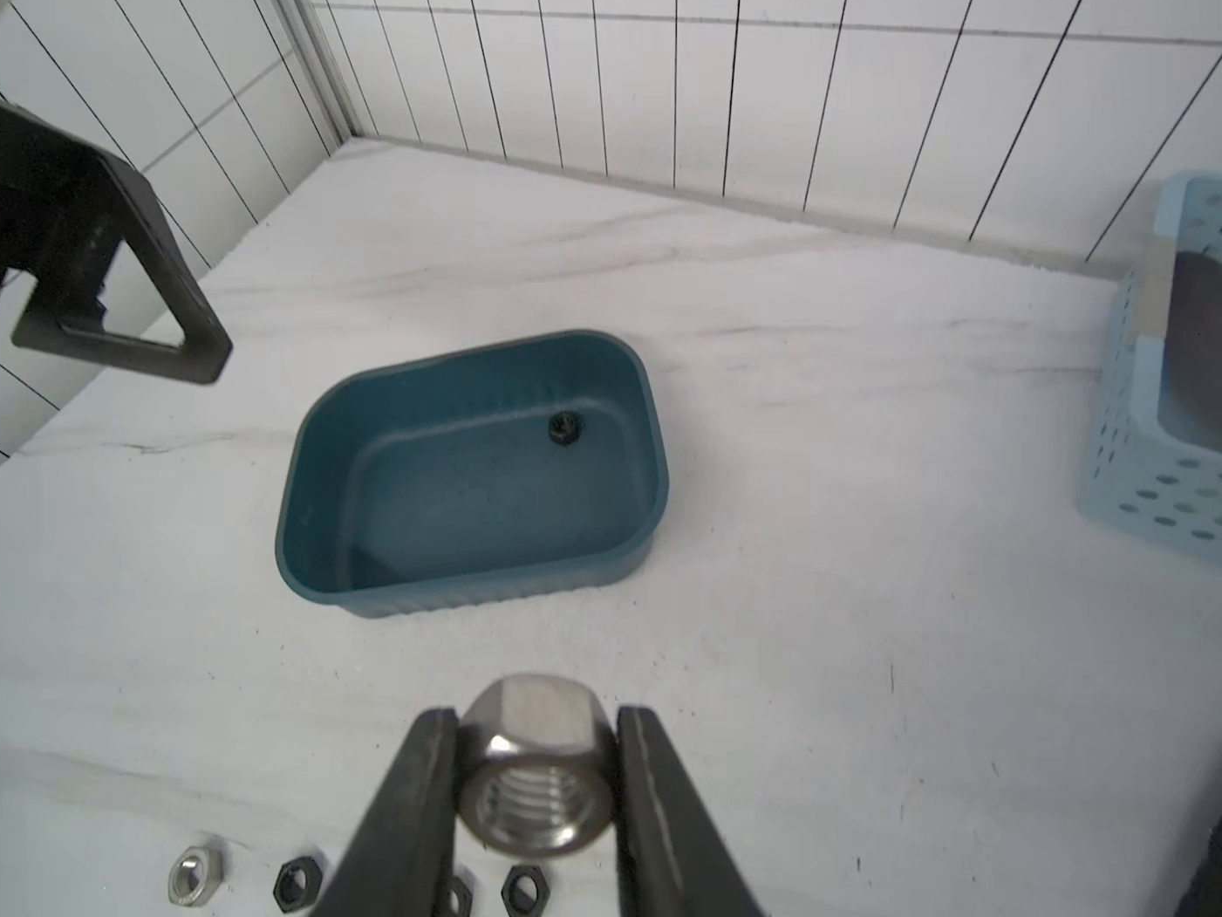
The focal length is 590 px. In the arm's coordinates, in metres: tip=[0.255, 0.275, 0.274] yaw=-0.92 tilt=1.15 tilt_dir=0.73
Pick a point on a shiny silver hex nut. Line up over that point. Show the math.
Shiny silver hex nut: at (530, 790)
Going straight down, the gripper lands at: (540, 742)
Gap right in the picture ≈ -0.002 m
Gap up in the picture ≈ -0.006 m
Picture right, in the arm's axes = (cos(yaw), sin(yaw)) = (cos(-0.92), sin(-0.92)) = (0.606, -0.796)
Picture up, in the arm's axes = (-sin(yaw), cos(yaw)) = (0.796, 0.606)
Move = gap right × picture right + gap up × picture up = -0.002 × (0.606, -0.796) + (-0.006) × (0.796, 0.606) = (-0.006, -0.002) m
New position = tip + move = (0.255, 0.275) + (-0.006, -0.002) = (0.249, 0.273) m
Distance to move = √((-0.006)² + (-0.002)²) = 0.006 m
Lined up already (within 0.02 m)? 0.006 < 0.02, so yes
